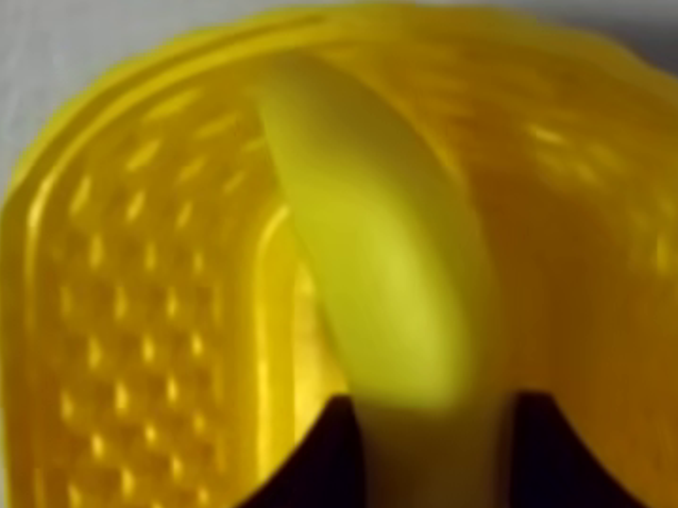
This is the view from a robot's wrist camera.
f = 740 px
Is the surface at column 70, row 301 out past 10 cm from the camera? Return JSON.
Answer:
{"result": true}
Find which of the surface at column 27, row 14 and the surface at column 46, row 308 lies farther from the camera. Return JSON.
Answer:
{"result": "surface at column 27, row 14"}
What's the depth to the surface at column 274, row 372? Use centimetres. Return JSON.
Answer:
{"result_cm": 25.0}
